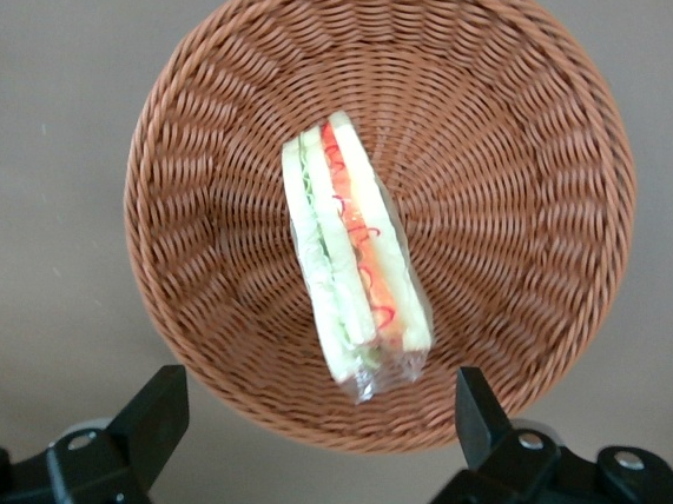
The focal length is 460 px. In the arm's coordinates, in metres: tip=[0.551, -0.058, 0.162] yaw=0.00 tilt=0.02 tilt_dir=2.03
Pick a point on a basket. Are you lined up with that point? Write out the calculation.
Basket: pixel (486, 114)
Going straight down, the gripper lands at: (333, 325)
Gap right in the image ≈ 0.094 m
Gap up in the image ≈ 0.104 m
Image right, in the arm's axes = (cos(yaw), sin(yaw)) = (cos(0.00), sin(0.00)) = (1.000, 0.000)
Image up, in the arm's axes = (-sin(yaw), cos(yaw)) = (0.000, 1.000)
Move = gap right × image right + gap up × image up = 0.094 × (1.000, 0.000) + 0.104 × (0.000, 1.000) = (0.094, 0.104) m
New position = tip + move = (0.551, -0.058) + (0.094, 0.104) = (0.645, 0.046) m
Length of the move = √(0.094² + 0.104²) = 0.140 m
Lined up (within 0.02 m)? 0.140 ≥ 0.02, so no
